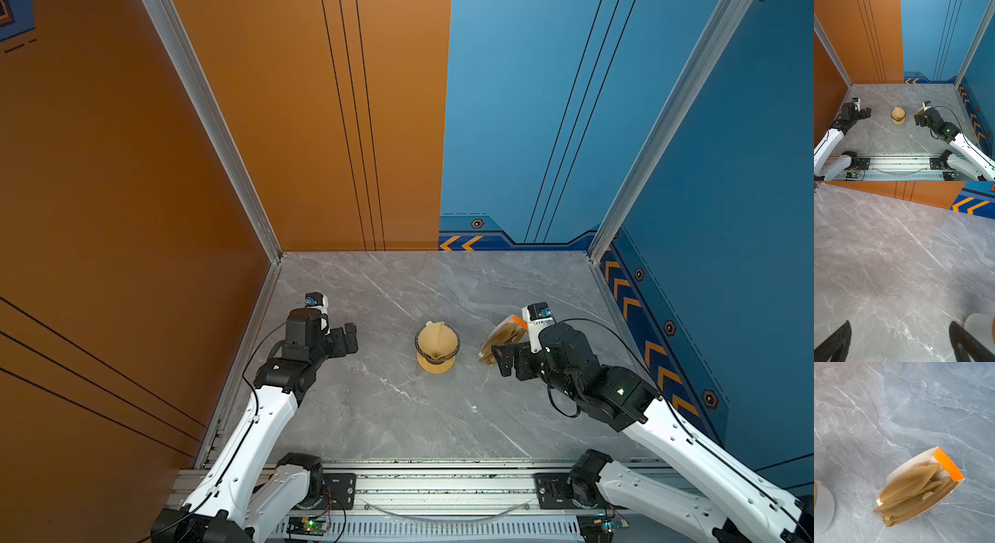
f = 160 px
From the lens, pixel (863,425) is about 420 millimeters away.
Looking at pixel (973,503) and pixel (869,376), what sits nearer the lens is pixel (973,503).
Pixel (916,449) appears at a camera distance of 392 millimeters.
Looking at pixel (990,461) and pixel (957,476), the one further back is pixel (990,461).
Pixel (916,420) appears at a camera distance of 432 millimeters.
